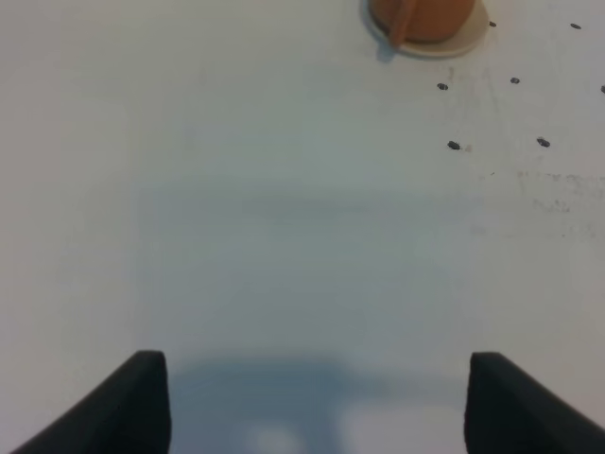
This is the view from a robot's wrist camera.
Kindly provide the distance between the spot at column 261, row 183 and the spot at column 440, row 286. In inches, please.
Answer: 5.5
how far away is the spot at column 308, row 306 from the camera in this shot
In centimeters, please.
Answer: 35.2
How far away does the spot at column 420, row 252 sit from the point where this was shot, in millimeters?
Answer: 380
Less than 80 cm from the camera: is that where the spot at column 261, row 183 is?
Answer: yes
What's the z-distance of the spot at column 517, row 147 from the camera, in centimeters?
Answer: 43.4
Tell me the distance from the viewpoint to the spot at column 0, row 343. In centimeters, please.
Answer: 32.8
